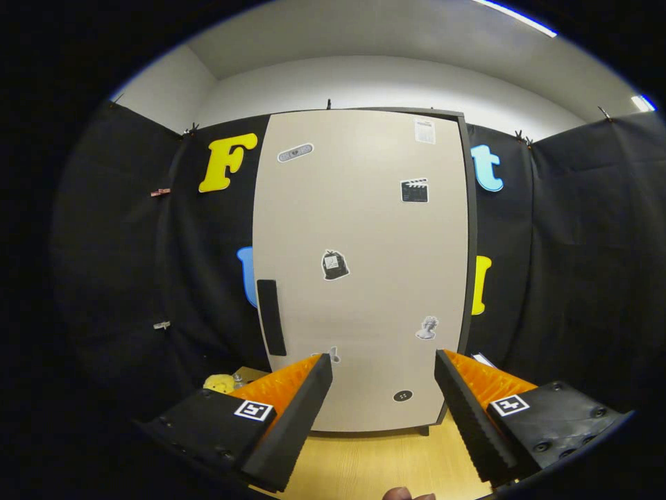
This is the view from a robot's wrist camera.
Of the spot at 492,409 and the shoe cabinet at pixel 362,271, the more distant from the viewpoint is the shoe cabinet at pixel 362,271.
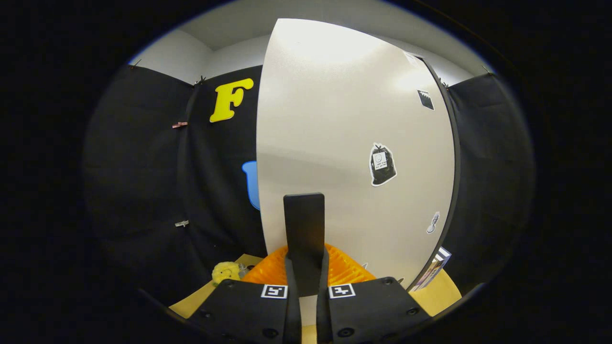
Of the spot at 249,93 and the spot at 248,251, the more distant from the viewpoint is the spot at 248,251.
